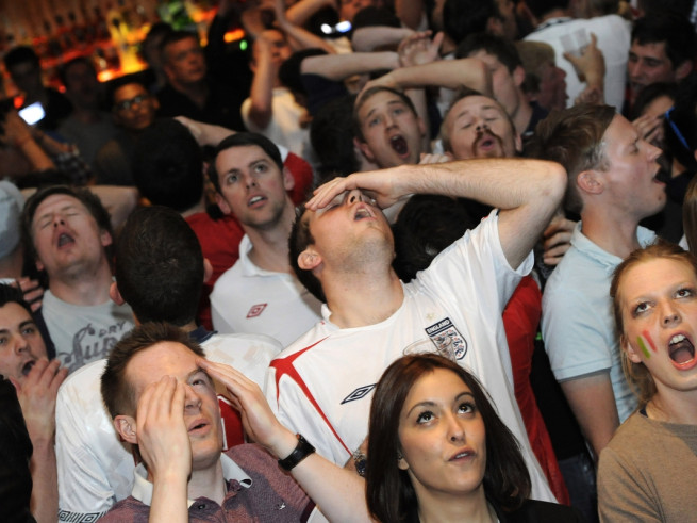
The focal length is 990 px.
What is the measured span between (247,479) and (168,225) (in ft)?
3.36

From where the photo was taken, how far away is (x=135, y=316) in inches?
135

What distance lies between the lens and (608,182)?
11.2 feet

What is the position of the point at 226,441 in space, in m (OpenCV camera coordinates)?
(-0.39, 0.58, 3.20)

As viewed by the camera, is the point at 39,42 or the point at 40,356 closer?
the point at 40,356

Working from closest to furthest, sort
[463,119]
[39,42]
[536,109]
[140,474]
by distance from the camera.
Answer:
1. [140,474]
2. [463,119]
3. [536,109]
4. [39,42]

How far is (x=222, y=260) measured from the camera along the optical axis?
4.49m

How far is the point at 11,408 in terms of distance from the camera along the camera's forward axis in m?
2.49

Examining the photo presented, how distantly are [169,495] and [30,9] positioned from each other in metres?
8.13

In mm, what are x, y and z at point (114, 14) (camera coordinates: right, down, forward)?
(-2171, -2290, 9264)

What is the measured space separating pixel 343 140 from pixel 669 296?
231cm

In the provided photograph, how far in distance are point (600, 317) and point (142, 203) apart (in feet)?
9.84

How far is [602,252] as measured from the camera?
10.7 ft

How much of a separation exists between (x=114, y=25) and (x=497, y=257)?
7180mm

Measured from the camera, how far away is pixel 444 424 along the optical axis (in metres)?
2.48

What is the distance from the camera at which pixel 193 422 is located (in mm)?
2664

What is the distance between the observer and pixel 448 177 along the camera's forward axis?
3103 millimetres

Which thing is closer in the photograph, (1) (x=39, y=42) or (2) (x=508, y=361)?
(2) (x=508, y=361)

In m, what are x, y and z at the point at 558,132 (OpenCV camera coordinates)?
(0.76, -0.47, 3.60)

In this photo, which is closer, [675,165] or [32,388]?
[32,388]

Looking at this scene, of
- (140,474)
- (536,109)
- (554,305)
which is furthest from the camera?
(536,109)

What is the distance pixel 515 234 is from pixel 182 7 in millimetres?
6862

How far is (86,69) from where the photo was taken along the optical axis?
7090mm
